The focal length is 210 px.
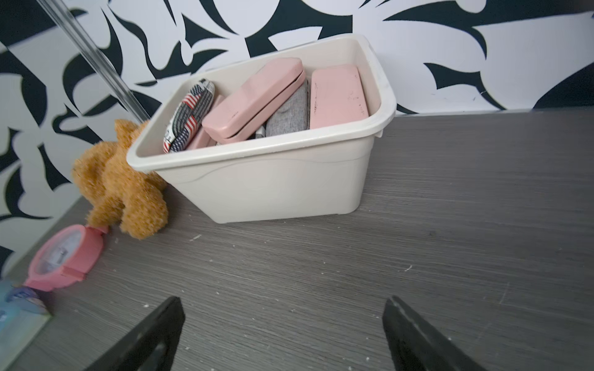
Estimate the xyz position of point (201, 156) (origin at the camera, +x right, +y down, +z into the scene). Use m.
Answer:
(-0.091, -0.030, 0.220)

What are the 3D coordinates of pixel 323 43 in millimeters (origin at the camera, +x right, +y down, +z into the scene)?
(57, -213, 331)

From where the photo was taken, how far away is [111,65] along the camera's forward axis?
625mm

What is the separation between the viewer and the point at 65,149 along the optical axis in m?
0.565

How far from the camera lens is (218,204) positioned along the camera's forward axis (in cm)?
31.5

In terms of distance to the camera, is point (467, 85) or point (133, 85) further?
point (133, 85)

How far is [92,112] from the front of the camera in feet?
2.010

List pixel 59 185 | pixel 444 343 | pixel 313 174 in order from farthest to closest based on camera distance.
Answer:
pixel 59 185, pixel 313 174, pixel 444 343

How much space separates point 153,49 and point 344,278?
68.4cm

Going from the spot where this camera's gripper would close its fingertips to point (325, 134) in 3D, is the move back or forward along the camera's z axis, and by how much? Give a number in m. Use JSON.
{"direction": "forward", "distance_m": 0.097}

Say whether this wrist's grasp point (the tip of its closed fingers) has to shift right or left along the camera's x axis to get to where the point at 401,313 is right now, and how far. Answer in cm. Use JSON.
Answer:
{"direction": "right", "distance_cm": 4.2}

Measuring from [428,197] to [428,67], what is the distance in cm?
25.6

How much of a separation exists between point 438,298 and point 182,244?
0.397m

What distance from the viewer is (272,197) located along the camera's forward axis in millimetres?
294

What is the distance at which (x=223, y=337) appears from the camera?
0.273 metres

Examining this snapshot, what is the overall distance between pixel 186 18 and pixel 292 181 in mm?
471

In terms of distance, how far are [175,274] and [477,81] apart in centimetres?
64.1

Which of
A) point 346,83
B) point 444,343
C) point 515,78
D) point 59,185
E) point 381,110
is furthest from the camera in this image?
point 59,185

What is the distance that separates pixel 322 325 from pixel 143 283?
0.308 metres

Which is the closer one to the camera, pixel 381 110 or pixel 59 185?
pixel 381 110

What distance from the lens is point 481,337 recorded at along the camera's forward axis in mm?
213

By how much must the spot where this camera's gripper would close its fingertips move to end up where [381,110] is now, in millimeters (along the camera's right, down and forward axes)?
(86, -117, 98)

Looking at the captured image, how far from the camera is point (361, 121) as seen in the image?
189 millimetres

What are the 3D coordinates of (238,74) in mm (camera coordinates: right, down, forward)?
(-88, -188, 374)

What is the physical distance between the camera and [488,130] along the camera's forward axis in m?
0.368

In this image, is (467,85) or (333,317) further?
(467,85)

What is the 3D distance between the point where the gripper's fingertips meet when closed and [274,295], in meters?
0.214
